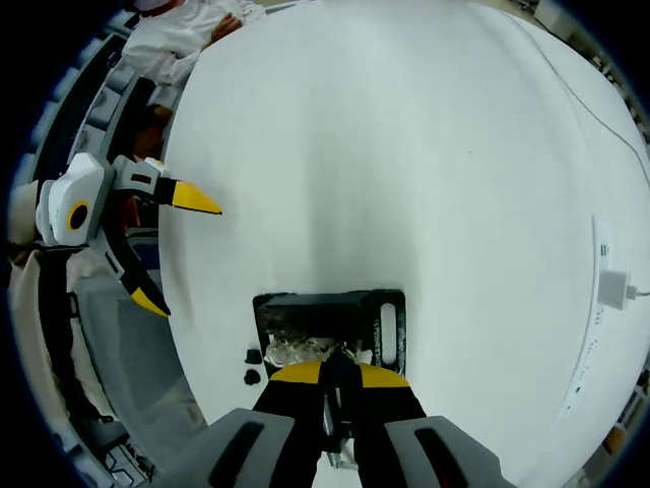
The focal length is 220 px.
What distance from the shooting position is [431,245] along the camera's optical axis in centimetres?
15.8

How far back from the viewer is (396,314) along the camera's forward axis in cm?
16.1

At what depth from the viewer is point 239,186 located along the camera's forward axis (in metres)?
0.196

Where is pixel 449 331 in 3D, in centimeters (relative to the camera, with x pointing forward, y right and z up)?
(15.8, 9.7, -6.2)

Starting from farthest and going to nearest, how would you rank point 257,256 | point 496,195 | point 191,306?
point 191,306 > point 257,256 > point 496,195

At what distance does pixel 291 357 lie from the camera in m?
0.138

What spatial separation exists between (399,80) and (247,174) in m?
0.182

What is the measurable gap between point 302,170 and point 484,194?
16.1cm

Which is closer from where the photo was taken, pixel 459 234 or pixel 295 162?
pixel 459 234

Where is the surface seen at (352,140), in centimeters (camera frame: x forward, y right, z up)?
(16.7, 1.6, 10.3)

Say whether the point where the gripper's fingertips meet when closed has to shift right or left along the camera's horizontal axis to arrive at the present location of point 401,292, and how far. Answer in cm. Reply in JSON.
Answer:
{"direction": "right", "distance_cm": 4.7}

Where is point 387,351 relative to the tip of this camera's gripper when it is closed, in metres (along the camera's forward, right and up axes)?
(0.043, 0.041, -0.016)

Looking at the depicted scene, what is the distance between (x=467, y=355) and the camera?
6.06 inches

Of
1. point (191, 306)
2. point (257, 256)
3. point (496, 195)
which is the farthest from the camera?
point (191, 306)

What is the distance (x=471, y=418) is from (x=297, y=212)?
0.933 ft

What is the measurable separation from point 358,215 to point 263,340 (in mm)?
146

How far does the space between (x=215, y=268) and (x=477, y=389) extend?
30.3cm

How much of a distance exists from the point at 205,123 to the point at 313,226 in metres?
0.221

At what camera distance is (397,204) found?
0.532ft

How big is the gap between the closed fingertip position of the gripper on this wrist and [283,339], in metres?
0.044

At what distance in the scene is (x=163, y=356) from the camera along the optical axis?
261 mm

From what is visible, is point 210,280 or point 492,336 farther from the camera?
point 210,280

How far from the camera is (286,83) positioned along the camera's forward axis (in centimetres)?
17.8

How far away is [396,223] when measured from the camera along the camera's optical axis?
16.3 cm

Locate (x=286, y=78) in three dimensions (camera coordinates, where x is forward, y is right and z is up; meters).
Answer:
(0.178, -0.055, 0.207)

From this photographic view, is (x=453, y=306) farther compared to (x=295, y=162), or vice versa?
(x=295, y=162)

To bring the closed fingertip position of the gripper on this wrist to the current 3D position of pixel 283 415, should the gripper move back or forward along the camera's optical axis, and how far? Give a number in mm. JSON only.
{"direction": "back", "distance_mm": 68}
